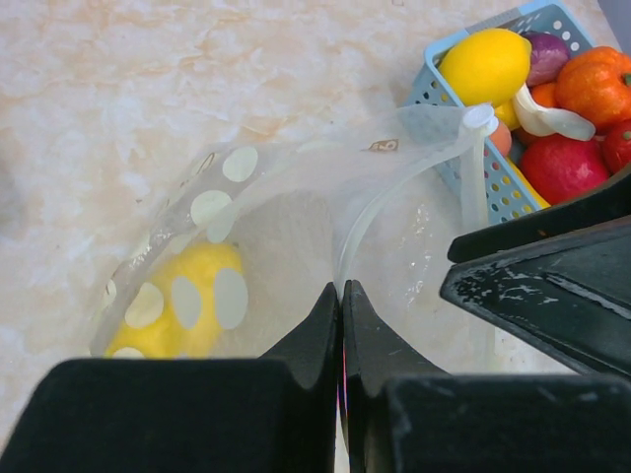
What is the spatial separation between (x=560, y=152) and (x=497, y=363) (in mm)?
203

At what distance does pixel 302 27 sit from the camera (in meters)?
0.439

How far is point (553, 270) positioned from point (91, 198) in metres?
0.321

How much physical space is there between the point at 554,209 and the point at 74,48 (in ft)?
1.279

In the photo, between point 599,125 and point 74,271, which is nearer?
point 74,271

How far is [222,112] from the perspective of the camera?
385 mm

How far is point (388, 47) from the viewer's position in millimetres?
460

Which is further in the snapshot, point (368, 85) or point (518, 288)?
point (368, 85)

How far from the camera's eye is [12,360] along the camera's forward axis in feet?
0.949

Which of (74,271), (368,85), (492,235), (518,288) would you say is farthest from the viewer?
(368,85)

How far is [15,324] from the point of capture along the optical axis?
29.6 centimetres

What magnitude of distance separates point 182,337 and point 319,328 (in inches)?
7.97

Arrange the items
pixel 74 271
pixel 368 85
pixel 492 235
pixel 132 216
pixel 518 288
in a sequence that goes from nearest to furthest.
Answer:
pixel 518 288 → pixel 492 235 → pixel 74 271 → pixel 132 216 → pixel 368 85

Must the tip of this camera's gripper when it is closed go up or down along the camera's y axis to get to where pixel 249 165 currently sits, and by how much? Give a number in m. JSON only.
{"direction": "up", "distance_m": 0.077}

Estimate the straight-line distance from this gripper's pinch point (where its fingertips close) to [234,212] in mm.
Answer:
174

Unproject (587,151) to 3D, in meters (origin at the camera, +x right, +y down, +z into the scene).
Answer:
(0.250, -0.079, 0.373)

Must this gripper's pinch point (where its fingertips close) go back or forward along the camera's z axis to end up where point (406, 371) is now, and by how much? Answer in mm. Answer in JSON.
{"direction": "back", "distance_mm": 115}

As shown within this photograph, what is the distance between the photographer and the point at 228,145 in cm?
37.5

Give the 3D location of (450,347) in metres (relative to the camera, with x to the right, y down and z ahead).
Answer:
(0.118, 0.097, 0.364)

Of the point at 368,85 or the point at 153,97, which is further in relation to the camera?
the point at 368,85

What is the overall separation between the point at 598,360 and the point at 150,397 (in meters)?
0.151

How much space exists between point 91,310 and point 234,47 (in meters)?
0.265

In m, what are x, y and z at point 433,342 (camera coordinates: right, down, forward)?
(0.102, 0.092, 0.361)

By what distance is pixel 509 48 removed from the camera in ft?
1.116

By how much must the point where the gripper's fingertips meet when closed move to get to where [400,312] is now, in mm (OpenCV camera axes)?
(64, 47, 214)

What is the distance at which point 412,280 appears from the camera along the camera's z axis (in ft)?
1.228

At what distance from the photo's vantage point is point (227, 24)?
1.367 ft
